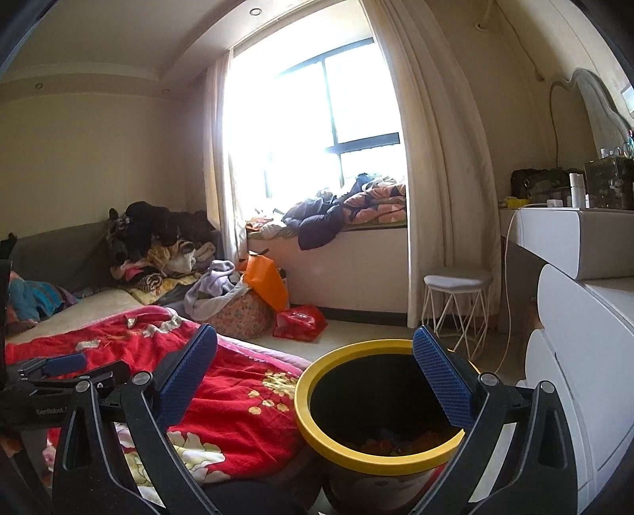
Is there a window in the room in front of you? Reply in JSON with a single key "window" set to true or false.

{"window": true}

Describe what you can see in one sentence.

A bright bedroom with a red floral blanket on the bed, piles of clothes, a curtained window, a white stool, a white dresser and a yellow-rimmed bin between the gripper arms.

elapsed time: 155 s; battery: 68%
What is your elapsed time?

155 s

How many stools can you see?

One stool.

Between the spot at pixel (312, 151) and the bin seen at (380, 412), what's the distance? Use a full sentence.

Measured point to point, the spot at pixel (312, 151) and the bin seen at (380, 412) are 2.39 meters apart.

